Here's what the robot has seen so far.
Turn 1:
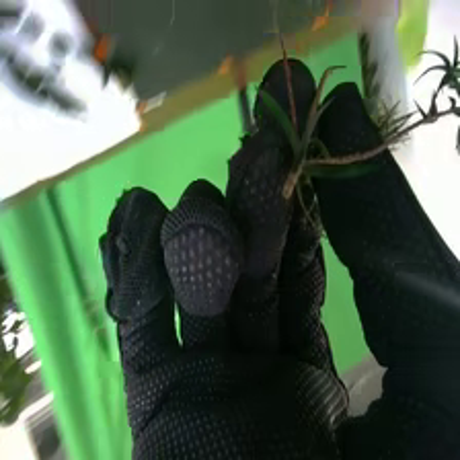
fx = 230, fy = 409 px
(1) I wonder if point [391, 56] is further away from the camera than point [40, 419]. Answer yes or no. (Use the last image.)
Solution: No.
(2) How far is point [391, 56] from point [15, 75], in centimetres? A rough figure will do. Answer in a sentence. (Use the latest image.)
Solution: Point [391, 56] and point [15, 75] sit about 281cm from each other.
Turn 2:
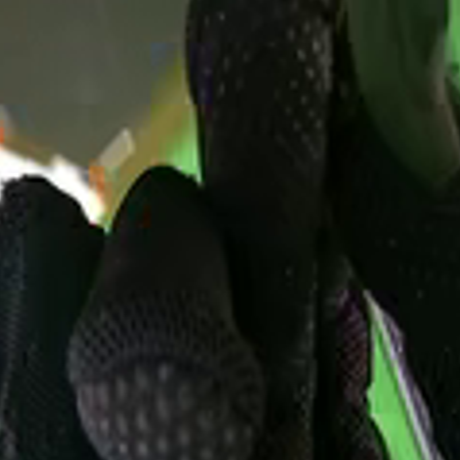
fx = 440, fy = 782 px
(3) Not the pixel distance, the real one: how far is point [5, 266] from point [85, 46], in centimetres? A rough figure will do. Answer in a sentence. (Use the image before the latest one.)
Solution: distance from point [5, 266] to point [85, 46] is roughly 134cm
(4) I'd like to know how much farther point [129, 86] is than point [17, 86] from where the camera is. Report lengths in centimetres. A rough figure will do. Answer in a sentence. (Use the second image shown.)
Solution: The difference in camera distance, point [129, 86] minus point [17, 86], is 8cm.
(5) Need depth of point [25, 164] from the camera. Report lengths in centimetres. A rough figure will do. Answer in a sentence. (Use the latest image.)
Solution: The distance between the camera and point [25, 164] comes out to 23cm.
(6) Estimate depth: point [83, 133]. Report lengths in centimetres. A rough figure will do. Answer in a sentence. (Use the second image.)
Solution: The distance between the camera and point [83, 133] comes out to 25cm.
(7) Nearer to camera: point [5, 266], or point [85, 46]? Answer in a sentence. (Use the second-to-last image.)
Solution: Of point [5, 266] and point [85, 46], the lower depth value goes to point [85, 46].
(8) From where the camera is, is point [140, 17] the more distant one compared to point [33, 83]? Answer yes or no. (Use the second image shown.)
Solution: Yes.
